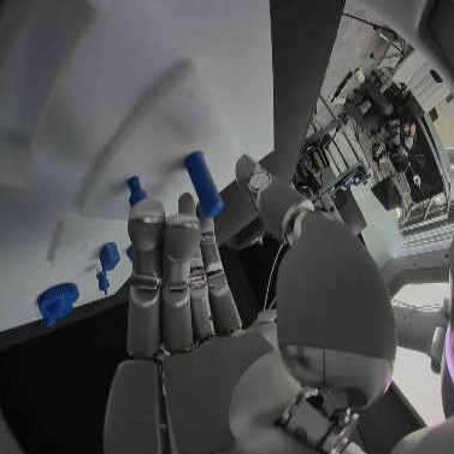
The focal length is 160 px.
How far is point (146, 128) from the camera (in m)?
0.073
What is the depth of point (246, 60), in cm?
7.7
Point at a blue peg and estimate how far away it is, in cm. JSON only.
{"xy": [202, 183], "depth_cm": 11.3}
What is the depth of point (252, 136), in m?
0.155
